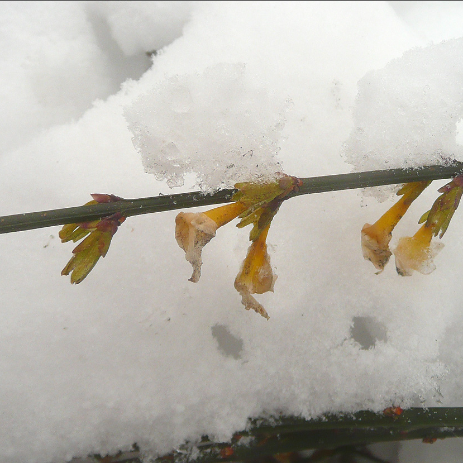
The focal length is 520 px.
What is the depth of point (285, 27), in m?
0.147
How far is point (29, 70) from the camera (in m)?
0.151
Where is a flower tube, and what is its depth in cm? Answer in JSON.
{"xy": [387, 225], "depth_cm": 11.1}
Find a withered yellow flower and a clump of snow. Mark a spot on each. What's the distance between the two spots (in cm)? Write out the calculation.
Withered yellow flower: at (249, 213), depth ~ 10.0 cm
Clump of snow: at (209, 128), depth ~ 10.4 cm
Gap across the image ~ 1.9 cm
Depth gap = 10.4 - 10.0 = 0.4 cm
Total distance = sqrt(gap across the image**2 + depth gap**2) = sqrt(1.9**2 + 0.4**2) = 1.9 cm
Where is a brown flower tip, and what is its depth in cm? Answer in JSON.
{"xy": [256, 274], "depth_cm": 10.5}
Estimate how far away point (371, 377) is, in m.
0.128
